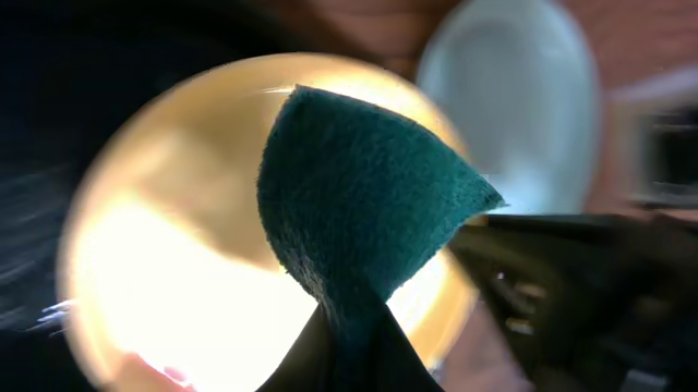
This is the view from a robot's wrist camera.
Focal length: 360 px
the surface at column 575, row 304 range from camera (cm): 12.8
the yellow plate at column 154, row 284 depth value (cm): 15.9
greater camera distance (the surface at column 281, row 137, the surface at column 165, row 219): surface at column 165, row 219
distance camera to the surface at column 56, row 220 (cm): 13.8
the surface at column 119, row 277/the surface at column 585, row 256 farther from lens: surface at column 119, row 277
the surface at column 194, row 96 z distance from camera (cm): 15.5
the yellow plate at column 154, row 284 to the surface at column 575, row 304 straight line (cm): 17.4
